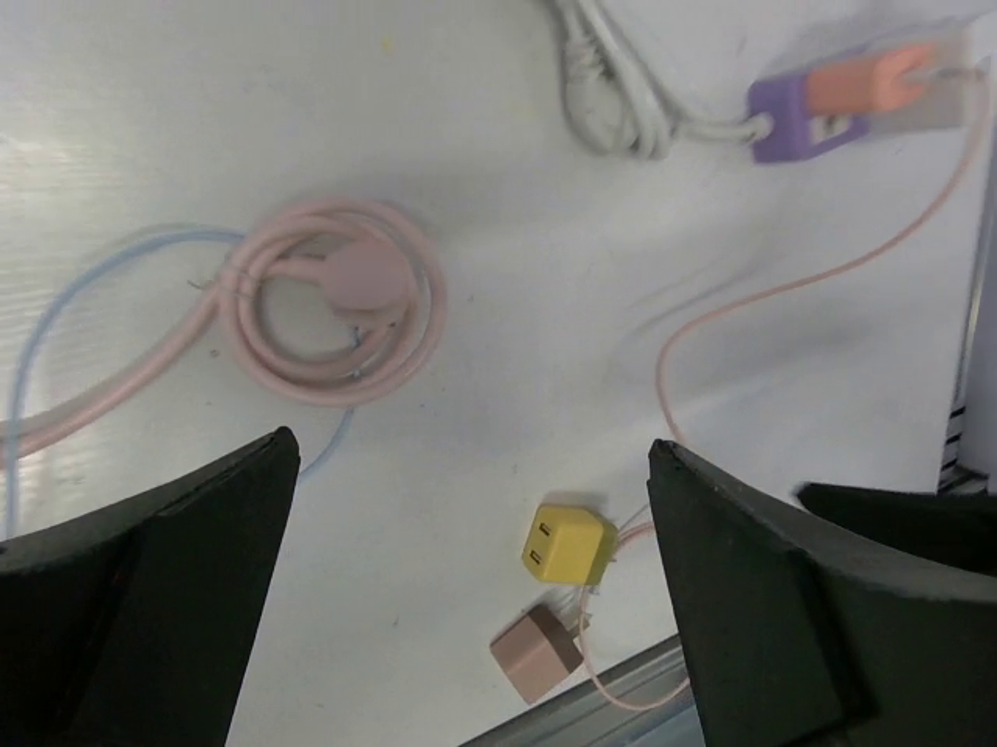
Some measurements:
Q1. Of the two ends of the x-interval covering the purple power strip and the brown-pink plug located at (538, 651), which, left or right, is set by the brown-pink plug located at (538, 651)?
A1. left

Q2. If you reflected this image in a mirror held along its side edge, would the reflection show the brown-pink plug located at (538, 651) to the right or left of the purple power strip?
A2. right

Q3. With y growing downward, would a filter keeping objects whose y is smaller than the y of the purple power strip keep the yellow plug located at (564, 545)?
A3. no

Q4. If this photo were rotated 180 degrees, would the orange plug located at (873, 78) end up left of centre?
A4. yes

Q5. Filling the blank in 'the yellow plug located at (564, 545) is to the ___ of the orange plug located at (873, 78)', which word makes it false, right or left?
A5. right

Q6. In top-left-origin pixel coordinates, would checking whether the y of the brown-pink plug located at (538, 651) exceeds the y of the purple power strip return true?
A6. yes

